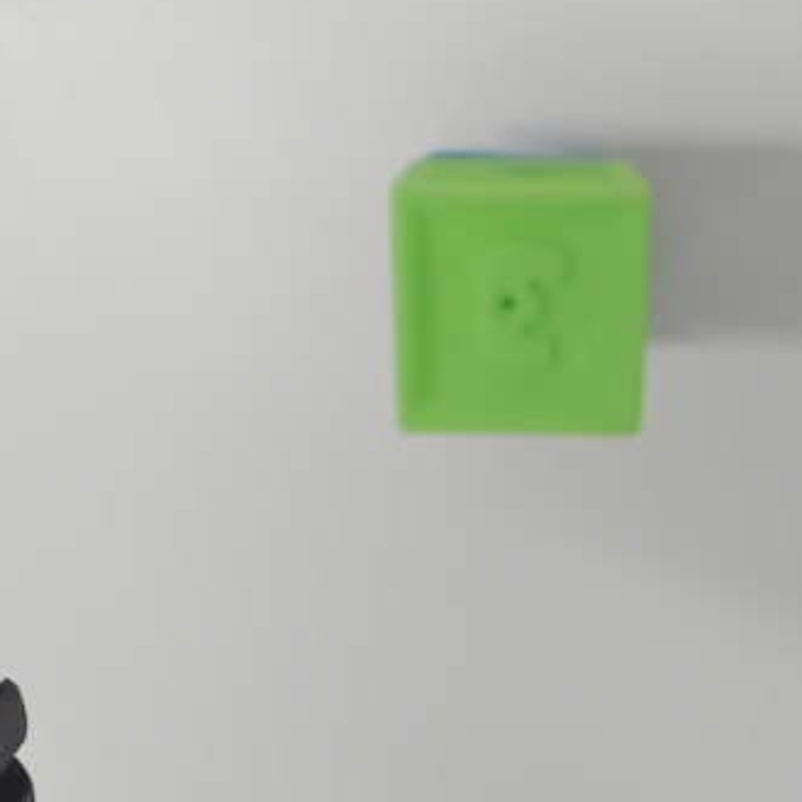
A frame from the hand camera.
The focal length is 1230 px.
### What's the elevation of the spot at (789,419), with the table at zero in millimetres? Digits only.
0

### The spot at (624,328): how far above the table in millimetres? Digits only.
102

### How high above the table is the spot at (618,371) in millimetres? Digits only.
102

